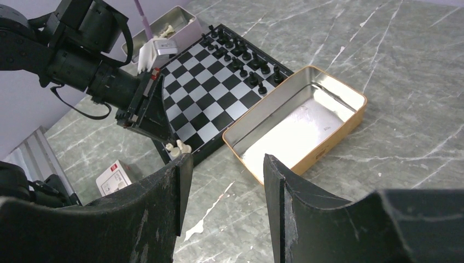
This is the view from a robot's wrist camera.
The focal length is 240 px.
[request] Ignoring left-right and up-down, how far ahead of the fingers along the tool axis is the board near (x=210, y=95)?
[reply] 270 mm
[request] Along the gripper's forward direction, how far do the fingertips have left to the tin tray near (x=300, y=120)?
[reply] 184 mm
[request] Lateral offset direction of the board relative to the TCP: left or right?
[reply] left
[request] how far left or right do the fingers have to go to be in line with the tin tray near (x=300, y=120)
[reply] 112 mm to the right
